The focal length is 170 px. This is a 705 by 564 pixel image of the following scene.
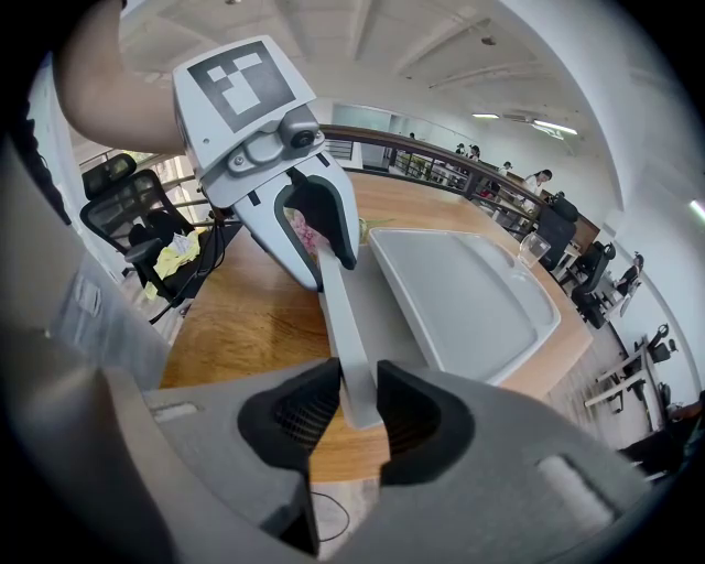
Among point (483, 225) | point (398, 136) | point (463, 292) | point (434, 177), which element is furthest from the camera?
point (434, 177)

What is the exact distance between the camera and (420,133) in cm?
401.9

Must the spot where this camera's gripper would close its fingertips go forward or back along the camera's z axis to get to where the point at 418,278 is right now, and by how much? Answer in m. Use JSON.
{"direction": "forward", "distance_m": 0.050}

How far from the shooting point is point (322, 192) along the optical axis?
14.1 centimetres

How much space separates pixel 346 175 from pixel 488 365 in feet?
0.67

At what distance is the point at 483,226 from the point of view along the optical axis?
575mm

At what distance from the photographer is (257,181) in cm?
10.2

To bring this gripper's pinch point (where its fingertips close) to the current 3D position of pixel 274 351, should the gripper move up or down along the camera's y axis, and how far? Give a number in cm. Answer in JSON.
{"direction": "down", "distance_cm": 3.0}

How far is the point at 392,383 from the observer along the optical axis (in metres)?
0.09

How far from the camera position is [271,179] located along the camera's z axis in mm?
109

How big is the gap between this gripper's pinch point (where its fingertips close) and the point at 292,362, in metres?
0.09

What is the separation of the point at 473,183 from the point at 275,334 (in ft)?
4.74

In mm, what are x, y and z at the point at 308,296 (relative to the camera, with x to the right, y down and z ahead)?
(-64, 27, 224)

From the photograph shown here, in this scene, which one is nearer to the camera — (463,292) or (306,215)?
(463,292)

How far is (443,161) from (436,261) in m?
1.10

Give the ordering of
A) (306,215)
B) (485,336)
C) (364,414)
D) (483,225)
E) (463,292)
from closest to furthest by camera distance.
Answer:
(364,414), (485,336), (463,292), (306,215), (483,225)

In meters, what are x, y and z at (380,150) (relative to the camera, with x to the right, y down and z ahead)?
(0.805, -4.109, 4.566)

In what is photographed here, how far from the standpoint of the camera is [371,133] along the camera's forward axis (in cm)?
72.6

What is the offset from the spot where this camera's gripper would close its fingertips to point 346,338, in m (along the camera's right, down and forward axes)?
(0.000, -0.007, 0.014)

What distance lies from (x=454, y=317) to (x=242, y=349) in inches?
8.70

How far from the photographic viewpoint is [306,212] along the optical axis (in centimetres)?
17.4

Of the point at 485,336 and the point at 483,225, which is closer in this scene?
the point at 485,336

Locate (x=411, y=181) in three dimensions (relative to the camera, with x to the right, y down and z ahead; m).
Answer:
(0.358, -0.619, 0.950)

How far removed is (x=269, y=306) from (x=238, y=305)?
45 millimetres

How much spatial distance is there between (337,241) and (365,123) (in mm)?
6337

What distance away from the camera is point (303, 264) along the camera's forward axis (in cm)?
13.4
